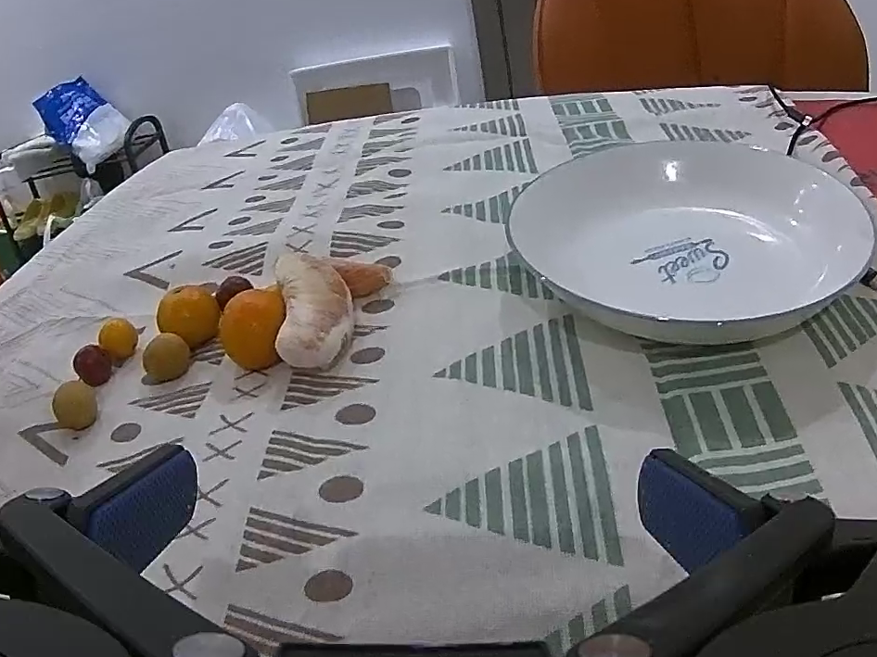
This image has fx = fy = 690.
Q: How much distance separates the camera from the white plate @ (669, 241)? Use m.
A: 0.394 m.
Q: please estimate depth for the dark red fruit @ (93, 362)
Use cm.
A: 37.5 cm.
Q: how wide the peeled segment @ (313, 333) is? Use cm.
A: 3.7 cm.
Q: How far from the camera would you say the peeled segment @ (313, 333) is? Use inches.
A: 13.6 in.
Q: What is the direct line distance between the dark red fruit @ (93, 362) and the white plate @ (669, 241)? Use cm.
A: 35.0 cm.
